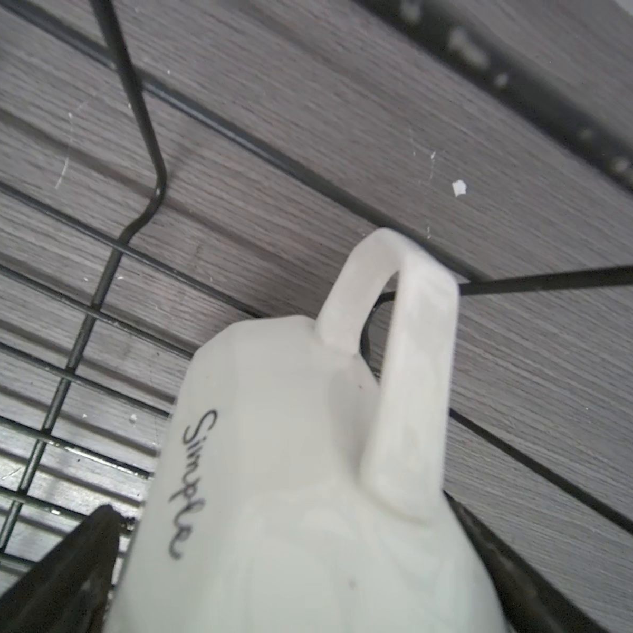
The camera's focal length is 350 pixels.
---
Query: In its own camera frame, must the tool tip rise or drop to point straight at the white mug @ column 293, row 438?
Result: up
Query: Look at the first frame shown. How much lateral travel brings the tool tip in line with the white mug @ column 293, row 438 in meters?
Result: right 0.003 m
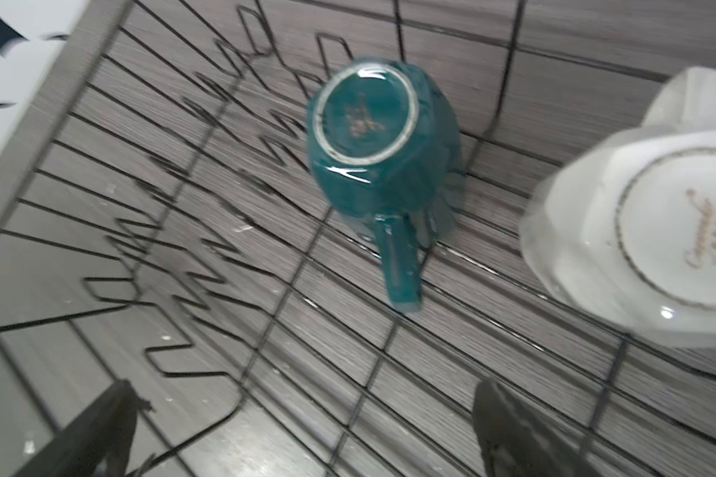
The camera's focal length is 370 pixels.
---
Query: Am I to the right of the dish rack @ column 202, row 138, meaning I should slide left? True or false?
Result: true
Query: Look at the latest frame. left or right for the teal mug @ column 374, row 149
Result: right
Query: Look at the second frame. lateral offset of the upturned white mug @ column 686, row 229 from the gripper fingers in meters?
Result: right 0.119 m
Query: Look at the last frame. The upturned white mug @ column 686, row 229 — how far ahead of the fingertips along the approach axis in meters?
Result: 0.034 m
